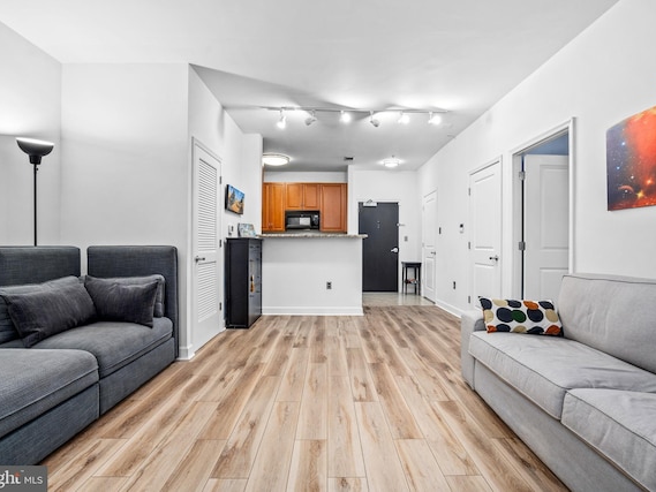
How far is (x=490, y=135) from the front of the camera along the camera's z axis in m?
3.95

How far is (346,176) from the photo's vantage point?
743cm

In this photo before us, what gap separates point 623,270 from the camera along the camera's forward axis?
2.11 m

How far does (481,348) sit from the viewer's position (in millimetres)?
2086

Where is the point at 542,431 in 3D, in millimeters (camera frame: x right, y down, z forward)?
(970, 838, 1492)

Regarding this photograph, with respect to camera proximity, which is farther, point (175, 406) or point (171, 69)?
point (171, 69)

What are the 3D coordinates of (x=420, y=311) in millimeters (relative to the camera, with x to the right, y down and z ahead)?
(1462, 1038, 5267)

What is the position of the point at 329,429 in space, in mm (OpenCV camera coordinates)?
(9, 1012, 1855)

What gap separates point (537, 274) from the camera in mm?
3409

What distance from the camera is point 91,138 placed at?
3.05 m

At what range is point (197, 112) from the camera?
3281 millimetres

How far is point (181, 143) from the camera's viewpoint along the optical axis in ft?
9.87

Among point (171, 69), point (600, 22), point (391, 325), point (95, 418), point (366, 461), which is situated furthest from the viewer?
point (391, 325)

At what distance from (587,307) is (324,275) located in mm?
3431

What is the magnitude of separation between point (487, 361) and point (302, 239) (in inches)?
133

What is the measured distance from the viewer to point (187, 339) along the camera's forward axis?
10.0 ft

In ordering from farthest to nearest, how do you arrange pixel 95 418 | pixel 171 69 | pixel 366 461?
pixel 171 69
pixel 95 418
pixel 366 461

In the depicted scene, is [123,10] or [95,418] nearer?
[95,418]

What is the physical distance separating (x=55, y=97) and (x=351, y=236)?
348 cm

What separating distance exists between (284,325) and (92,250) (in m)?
2.27

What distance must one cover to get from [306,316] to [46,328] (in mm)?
3218

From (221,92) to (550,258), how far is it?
12.8 feet

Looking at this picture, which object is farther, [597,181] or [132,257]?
[132,257]
